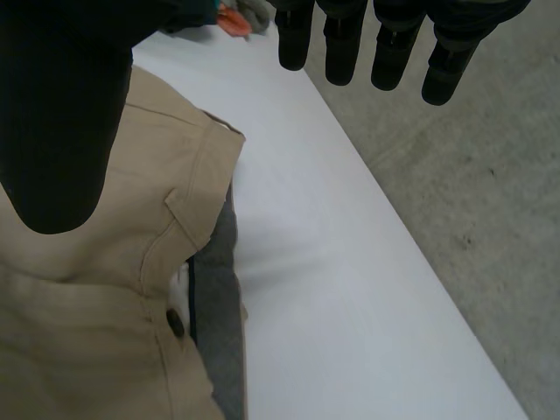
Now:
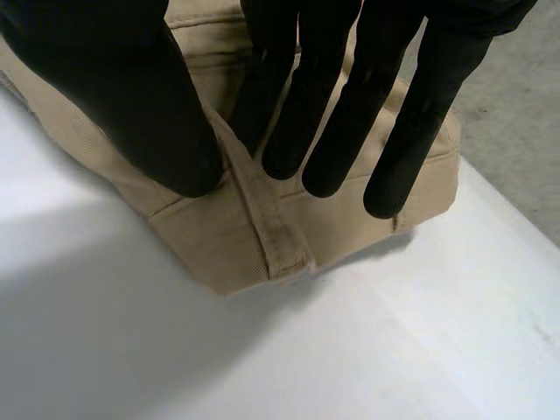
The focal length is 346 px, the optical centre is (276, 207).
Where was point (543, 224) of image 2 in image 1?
[512, 379]
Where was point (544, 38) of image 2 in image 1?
[541, 189]
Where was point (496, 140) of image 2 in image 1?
[478, 276]
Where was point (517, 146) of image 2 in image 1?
[498, 289]
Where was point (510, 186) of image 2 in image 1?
[484, 328]
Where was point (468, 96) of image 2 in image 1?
[457, 223]
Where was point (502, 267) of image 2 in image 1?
out of view
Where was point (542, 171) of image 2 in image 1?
[519, 324]
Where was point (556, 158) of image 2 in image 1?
[535, 315]
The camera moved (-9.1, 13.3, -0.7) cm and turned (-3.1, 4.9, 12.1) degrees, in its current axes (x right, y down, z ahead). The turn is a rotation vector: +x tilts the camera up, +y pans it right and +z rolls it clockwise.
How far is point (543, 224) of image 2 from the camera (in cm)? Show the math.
In image 1: (512, 379)
Lens distortion: small
With the camera's turn undone = (512, 379) rotated by (3.1, -4.9, -12.1) degrees = (493, 302)
Parallax in y = 302 - 224 = 78 px
Pixels from centre = 302 - 207 = 95 px
Depth = (focal length * move down - pixels from centre * move ahead) / parallax = (346 * 13.3 - 95 * (-0.7)) / 78 = (4601.8 - (-66.5)) / 78 = 4668.3 / 78 = 59.9 cm
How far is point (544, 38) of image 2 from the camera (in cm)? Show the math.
In image 1: (541, 189)
Lens distortion: small
With the camera's turn undone = (541, 189) rotated by (3.1, -4.9, -12.1) degrees = (488, 122)
Parallax in y = 122 - 38 = 84 px
Pixels from centre = 122 - 207 = -85 px
Depth = (focal length * move down - pixels from centre * move ahead) / parallax = (346 * 13.3 - (-85) * (-0.7)) / 84 = (4601.8 - 59.5) / 84 = 4542.3 / 84 = 54.1 cm
